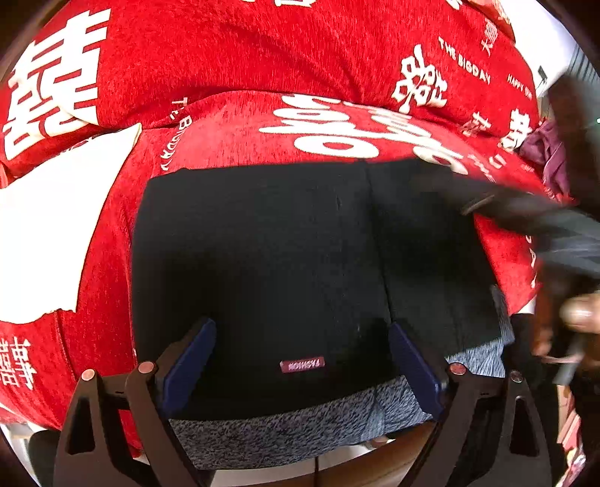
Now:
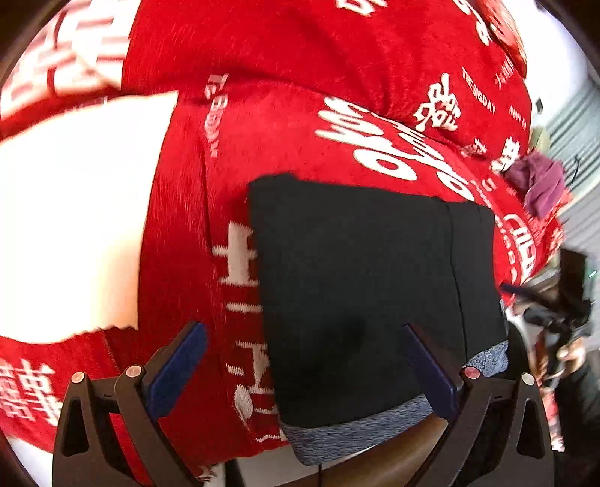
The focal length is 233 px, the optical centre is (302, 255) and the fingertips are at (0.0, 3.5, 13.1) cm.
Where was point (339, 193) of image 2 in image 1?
[226, 175]
